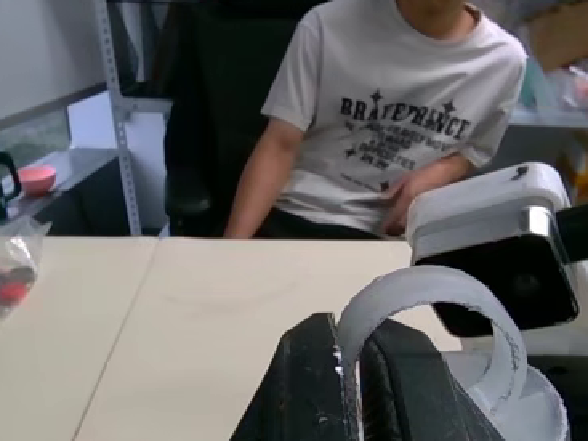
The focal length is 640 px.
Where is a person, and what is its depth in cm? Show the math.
Position in the image: (417, 76)
Opposite edges: (289, 44), (510, 114)
Size in the image = sqrt((510 - 289)^2 + (114 - 44)^2) = 232 px
Real size ≈ 43.1 cm
Depth = focal length * real size / size in the image = 640 * 43.1 / 232 = 118.9 cm
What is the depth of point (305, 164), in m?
1.191
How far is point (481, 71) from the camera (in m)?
1.107
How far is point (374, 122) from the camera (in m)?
1.138
